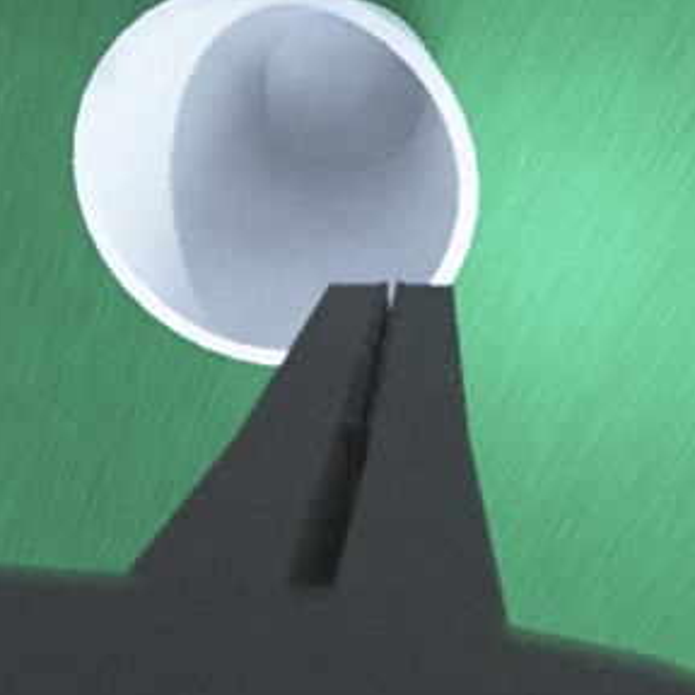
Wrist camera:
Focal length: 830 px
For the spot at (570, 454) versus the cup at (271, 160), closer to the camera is the cup at (271, 160).
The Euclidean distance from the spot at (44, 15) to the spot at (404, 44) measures 13.5 centimeters.
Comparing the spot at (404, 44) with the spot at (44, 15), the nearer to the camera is the spot at (404, 44).
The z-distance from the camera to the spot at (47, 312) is 26.8 centimeters.
